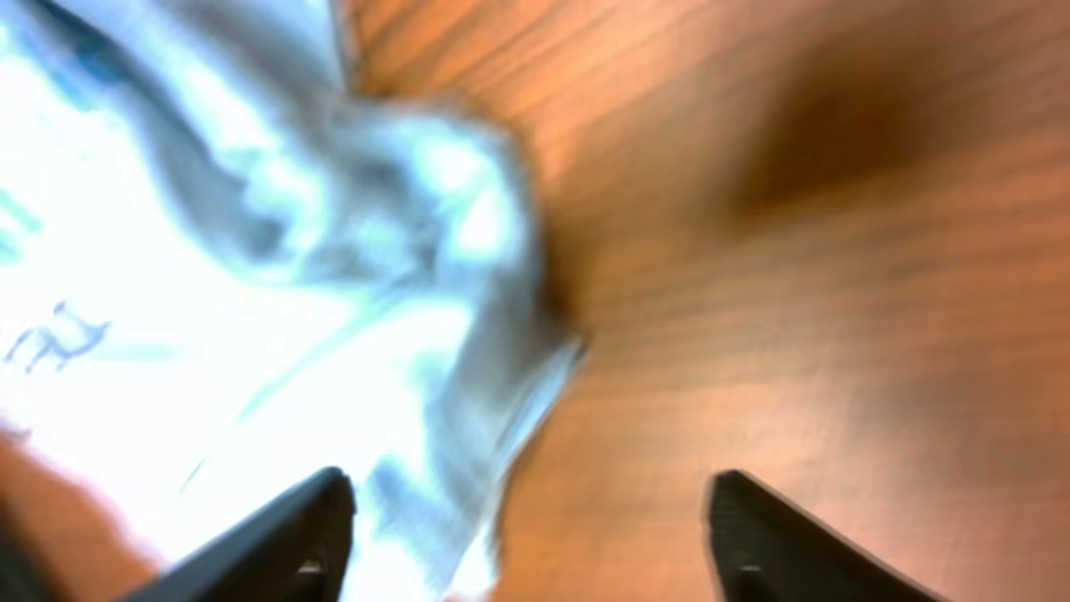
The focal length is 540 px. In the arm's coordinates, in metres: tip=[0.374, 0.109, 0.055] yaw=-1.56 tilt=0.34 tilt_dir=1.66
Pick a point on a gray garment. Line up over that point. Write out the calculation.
Gray garment: pixel (351, 201)
Going straight down, the gripper lands at: (605, 336)
Gap right in the picture ≈ -0.061 m
Gap up in the picture ≈ 0.036 m
Picture right, in the arm's axes = (cos(yaw), sin(yaw)) = (cos(-1.56), sin(-1.56)) = (0.011, -1.000)
Picture up, in the arm's axes = (-sin(yaw), cos(yaw)) = (1.000, 0.011)
Move = gap right * picture right + gap up * picture up = -0.061 * (0.011, -1.000) + 0.036 * (1.000, 0.011) = (0.035, 0.061) m
Target = tip + move = (0.374, 0.109) + (0.035, 0.061) = (0.409, 0.170) m
Distance to move = sqrt(0.035^2 + 0.061^2) = 0.070 m
Lined up before moving (within 0.02 m)? 0.070 >= 0.02, so no
